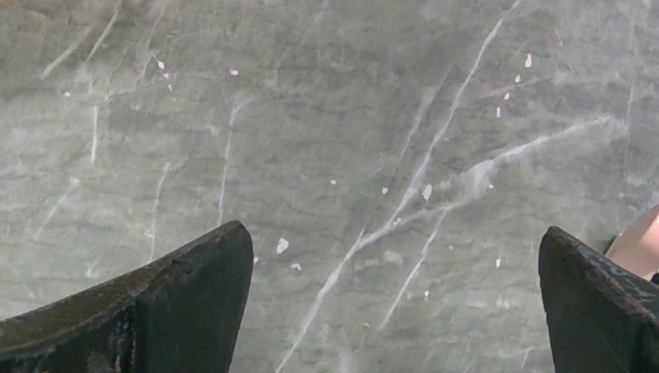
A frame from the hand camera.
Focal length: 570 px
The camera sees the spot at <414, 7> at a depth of 25 centimetres.
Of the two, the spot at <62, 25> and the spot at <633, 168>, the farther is the spot at <633, 168>.
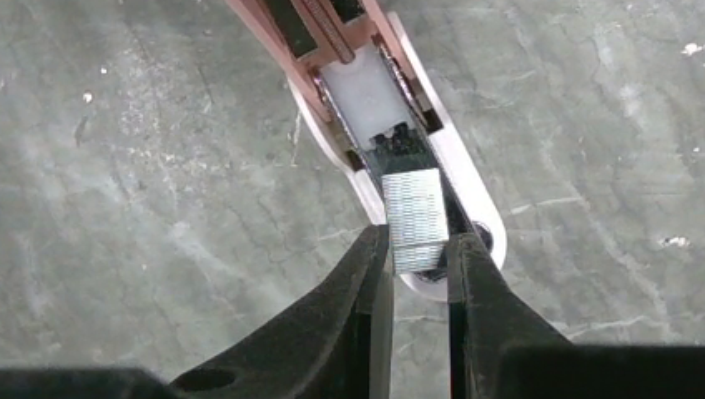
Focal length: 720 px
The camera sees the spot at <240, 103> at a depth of 18 centimetres.
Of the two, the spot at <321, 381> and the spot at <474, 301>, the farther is the spot at <474, 301>.
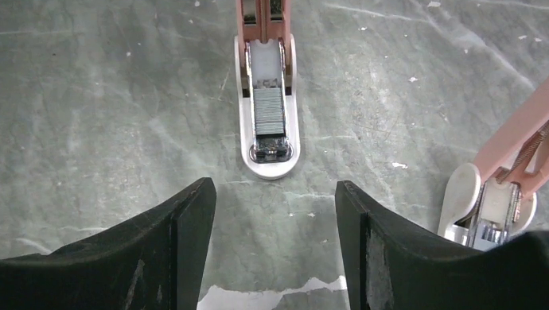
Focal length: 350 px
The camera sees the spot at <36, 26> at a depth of 18 centimetres.
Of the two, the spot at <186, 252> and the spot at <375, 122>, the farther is the spot at <375, 122>.
